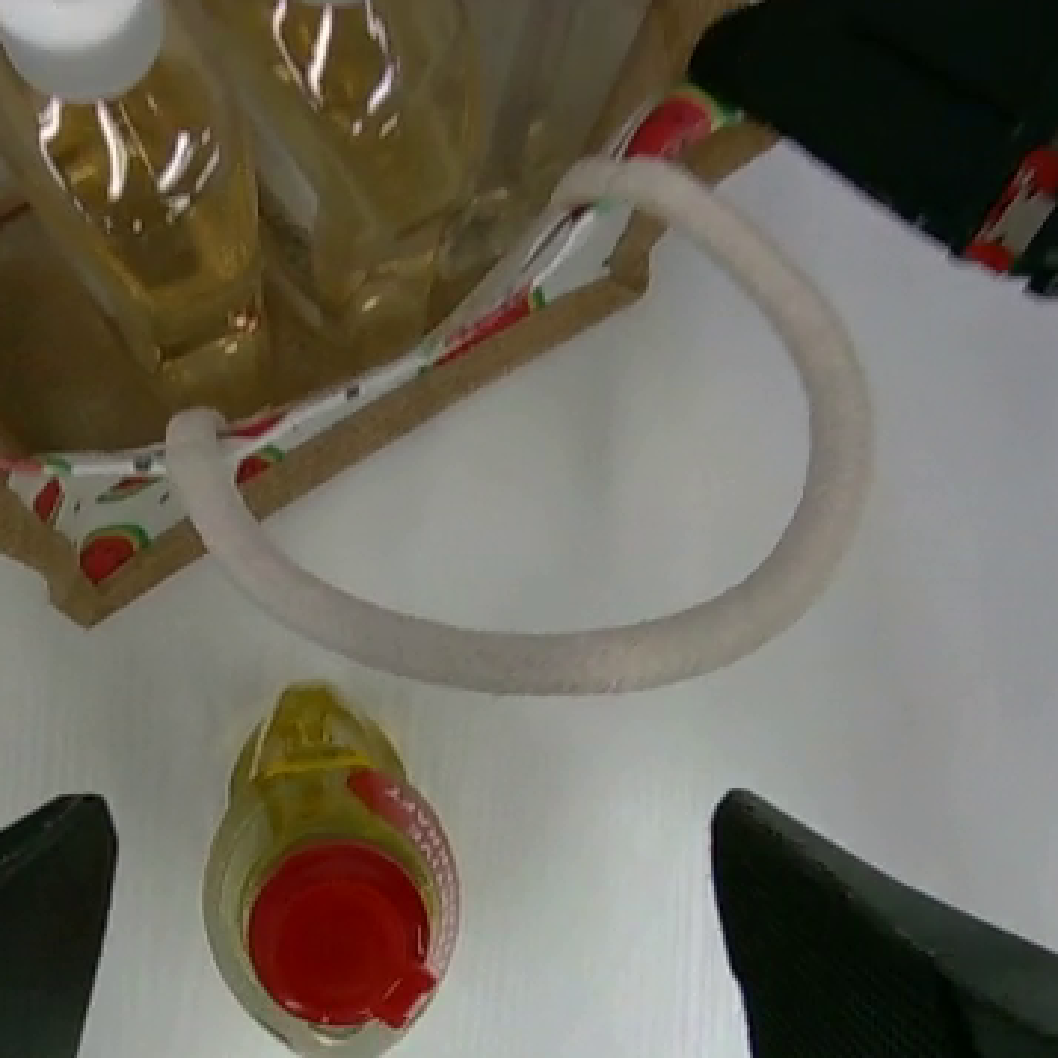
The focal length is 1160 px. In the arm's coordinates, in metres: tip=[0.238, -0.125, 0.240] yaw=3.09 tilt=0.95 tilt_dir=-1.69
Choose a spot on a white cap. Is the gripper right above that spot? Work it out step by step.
White cap: at (78, 22)
Going straight down, the gripper lands at: (373, 807)
Gap right in the image ~ -0.052 m
Gap up in the image ~ 0.139 m
Image right, in the arm's axes = (cos(yaw), sin(yaw)) = (cos(3.09), sin(3.09)) = (-0.999, 0.052)
Image up, in the arm's axes = (-sin(yaw), cos(yaw)) = (-0.052, -0.999)
Move = gap right * image right + gap up * image up = -0.052 * (-0.999, 0.052) + 0.139 * (-0.052, -0.999) = (0.045, -0.142) m
New position = tip + move = (0.238, -0.125) + (0.045, -0.142) = (0.283, -0.267) m
Distance to move = sqrt(0.045**2 + (-0.142)**2) = 0.149 m
Lined up (within 0.02 m)? 0.149 >= 0.02, so no
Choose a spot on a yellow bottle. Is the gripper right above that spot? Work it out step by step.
Yellow bottle: at (114, 122)
Going straight down, the gripper lands at: (373, 807)
Gap right in the image ~ -0.050 m
Gap up in the image ~ 0.134 m
Image right, in the arm's axes = (cos(yaw), sin(yaw)) = (cos(3.09), sin(3.09)) = (-0.999, 0.052)
Image up, in the arm's axes = (-sin(yaw), cos(yaw)) = (-0.052, -0.999)
Move = gap right * image right + gap up * image up = -0.050 * (-0.999, 0.052) + 0.134 * (-0.052, -0.999) = (0.043, -0.136) m
New position = tip + move = (0.238, -0.125) + (0.043, -0.136) = (0.281, -0.261) m
Distance to move = sqrt(0.043**2 + (-0.136)**2) = 0.143 m
Lined up (within 0.02 m)? 0.143 >= 0.02, so no
